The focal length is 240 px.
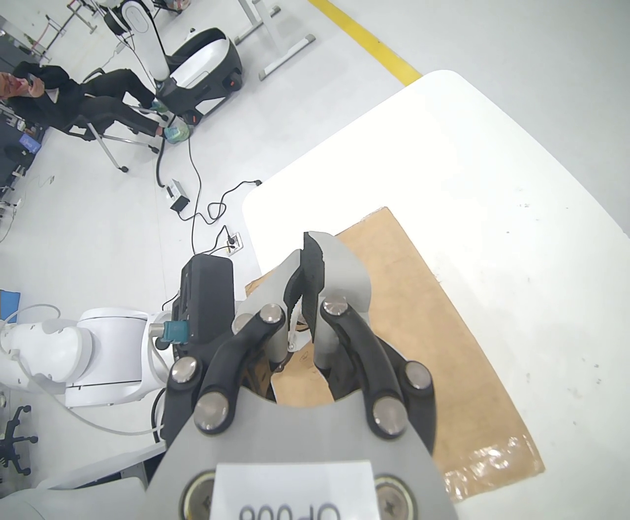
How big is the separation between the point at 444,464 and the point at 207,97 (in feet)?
7.173

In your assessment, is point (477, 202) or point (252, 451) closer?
point (252, 451)

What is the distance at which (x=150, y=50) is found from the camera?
146.8 cm

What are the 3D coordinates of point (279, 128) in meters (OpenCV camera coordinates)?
(-0.173, -0.791, 1.522)

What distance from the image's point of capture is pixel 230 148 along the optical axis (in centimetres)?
165.4

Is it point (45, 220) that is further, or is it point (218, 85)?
point (45, 220)

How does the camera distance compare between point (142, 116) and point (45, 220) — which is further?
point (45, 220)

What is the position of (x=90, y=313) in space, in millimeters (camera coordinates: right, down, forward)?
(-226, 67, 240)

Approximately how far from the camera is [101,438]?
1.426m

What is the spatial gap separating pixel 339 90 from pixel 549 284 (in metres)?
1.505

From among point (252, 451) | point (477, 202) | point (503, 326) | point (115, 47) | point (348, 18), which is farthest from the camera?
point (115, 47)

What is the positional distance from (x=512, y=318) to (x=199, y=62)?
212.0 cm

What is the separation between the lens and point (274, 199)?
59.9 cm

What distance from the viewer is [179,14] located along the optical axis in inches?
109.14

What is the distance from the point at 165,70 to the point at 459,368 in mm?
2286

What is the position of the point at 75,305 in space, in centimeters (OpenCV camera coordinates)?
(-193.8, 46.1, 189.9)

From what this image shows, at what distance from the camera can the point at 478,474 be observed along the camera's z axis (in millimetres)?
191

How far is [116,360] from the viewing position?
0.223m

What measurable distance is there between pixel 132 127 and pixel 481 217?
2.229 meters

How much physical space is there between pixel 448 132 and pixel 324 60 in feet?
4.965

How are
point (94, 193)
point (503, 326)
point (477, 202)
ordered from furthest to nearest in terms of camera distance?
point (94, 193) > point (477, 202) > point (503, 326)

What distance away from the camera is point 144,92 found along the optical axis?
5.977 feet

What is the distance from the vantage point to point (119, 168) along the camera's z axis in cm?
213.2
